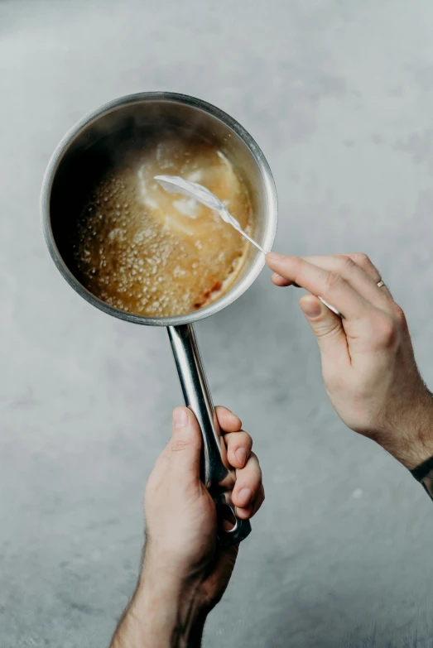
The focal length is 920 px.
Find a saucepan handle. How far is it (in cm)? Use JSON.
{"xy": [209, 432], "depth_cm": 66.9}
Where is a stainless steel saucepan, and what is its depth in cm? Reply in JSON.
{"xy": [180, 330], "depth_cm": 66.0}
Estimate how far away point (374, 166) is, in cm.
83.6
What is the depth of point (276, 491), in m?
0.852
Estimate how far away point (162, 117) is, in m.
0.654
